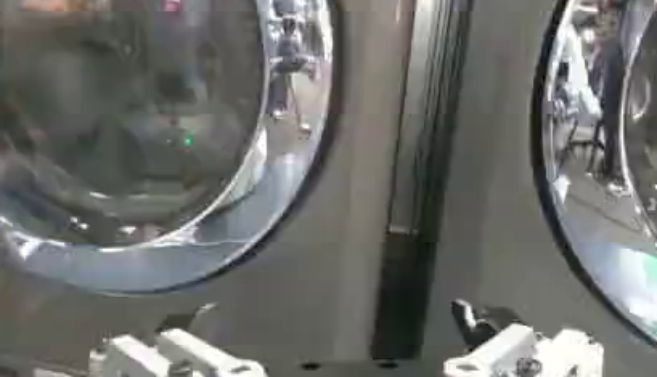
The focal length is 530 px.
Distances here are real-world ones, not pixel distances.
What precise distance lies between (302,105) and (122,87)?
228mm

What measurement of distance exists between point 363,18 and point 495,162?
0.672 feet

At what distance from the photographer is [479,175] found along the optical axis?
56.7 cm

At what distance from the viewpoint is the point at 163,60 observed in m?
0.60

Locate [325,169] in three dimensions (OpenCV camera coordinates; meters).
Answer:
(-0.004, -0.021, 0.581)

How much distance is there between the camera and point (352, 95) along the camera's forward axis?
56.1 cm

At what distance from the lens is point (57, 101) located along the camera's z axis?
2.056ft

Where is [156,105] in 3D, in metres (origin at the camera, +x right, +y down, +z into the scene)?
(-0.203, -0.098, 0.609)

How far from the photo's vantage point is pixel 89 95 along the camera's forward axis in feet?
2.04

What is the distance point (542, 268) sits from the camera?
57.5 cm

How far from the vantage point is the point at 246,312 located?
2.126ft

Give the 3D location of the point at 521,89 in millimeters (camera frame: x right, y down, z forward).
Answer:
(195, -101, 535)

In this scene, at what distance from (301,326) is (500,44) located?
1.295 ft

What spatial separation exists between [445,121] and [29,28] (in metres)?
0.50

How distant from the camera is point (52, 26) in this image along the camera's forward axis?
604mm

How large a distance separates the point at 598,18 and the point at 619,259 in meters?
0.24

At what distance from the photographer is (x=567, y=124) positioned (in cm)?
53.3

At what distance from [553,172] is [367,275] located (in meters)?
0.24
